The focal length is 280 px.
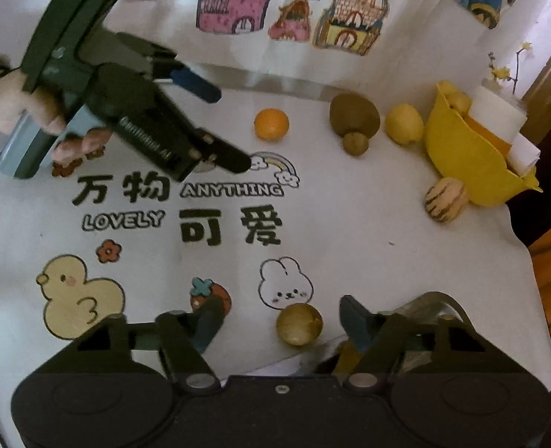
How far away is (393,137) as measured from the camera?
1.166 ft

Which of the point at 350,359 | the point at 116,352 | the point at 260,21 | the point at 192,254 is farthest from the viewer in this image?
the point at 260,21

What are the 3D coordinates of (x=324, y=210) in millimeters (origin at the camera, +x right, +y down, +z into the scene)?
(45, -12, 249)

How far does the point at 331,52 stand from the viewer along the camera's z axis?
296 mm

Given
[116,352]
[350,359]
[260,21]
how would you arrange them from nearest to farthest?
[116,352] < [350,359] < [260,21]

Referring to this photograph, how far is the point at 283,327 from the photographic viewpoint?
0.534ft

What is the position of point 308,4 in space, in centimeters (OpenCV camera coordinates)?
(3.5, -25.0, 23.8)

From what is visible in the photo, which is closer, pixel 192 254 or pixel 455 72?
pixel 192 254

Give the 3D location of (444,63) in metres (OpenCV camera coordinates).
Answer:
(0.262, -0.255, 0.318)

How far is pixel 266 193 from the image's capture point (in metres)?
0.240

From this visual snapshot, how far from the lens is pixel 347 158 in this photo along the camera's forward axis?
0.305 meters

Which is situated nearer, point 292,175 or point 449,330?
point 449,330

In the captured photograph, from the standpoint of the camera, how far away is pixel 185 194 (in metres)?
0.217

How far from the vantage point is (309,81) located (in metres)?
0.332

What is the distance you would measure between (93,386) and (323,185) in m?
0.251

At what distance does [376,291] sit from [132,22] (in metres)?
0.370

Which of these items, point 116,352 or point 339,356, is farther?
point 339,356

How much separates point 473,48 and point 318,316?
463 millimetres

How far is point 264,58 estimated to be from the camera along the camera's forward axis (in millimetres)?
289

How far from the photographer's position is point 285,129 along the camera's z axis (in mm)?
273

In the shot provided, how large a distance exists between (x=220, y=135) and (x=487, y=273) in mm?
354

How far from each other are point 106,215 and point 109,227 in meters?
0.012

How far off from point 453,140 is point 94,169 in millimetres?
400
